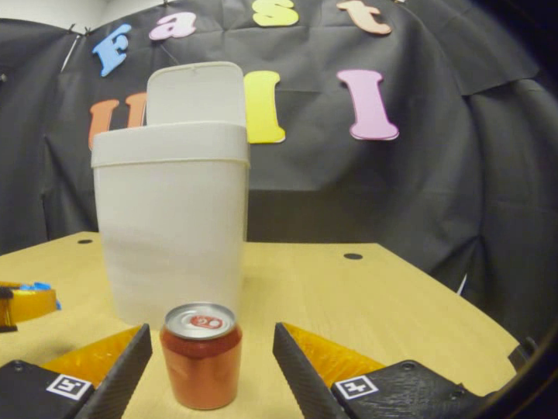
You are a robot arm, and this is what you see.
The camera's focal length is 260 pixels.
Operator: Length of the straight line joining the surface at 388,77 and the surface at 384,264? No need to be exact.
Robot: 27 inches
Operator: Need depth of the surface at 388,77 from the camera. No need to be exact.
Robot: 27 inches
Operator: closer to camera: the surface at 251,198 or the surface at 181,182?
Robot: The surface at 181,182
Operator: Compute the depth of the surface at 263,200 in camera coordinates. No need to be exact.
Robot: 30 inches
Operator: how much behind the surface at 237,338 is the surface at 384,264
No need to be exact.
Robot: 17 inches
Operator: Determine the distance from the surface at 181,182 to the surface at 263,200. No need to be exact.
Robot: 20 inches
